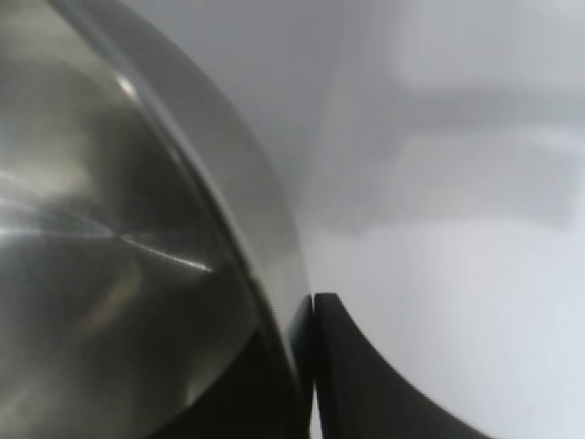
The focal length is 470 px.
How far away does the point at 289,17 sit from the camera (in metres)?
0.115

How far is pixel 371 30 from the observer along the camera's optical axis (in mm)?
110

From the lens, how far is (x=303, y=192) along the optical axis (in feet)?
0.408

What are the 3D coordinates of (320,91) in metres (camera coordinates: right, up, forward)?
(0.006, 0.029, 0.117)

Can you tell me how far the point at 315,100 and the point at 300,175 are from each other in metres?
0.020

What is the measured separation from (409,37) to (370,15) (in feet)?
0.034

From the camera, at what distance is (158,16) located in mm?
128

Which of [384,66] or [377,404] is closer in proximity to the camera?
[377,404]

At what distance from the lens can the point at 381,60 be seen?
11.1 centimetres

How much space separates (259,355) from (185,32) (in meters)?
0.086

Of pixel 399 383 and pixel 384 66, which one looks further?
pixel 384 66

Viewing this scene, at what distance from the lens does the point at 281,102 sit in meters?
0.121

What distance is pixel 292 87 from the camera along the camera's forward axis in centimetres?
11.9

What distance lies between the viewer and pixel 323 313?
10.6cm

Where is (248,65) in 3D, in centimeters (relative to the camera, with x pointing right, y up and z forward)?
(-1.2, 3.7, 12.2)

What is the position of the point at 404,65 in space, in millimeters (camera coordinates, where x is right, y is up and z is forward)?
(25, 33, 110)

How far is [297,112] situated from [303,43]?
0.017 meters

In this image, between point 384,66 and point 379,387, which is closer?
point 379,387

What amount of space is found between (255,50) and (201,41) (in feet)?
0.051

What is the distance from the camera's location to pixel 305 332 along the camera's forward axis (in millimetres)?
112
